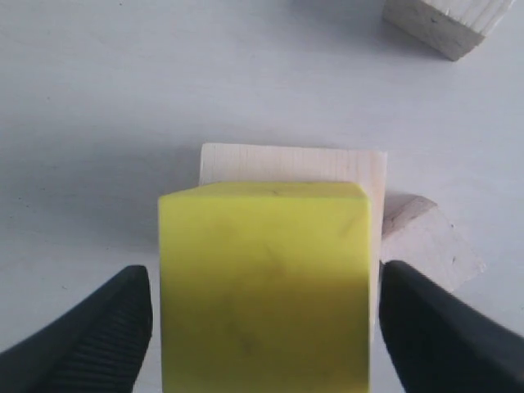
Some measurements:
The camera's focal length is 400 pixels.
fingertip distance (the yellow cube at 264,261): 1.4 cm.
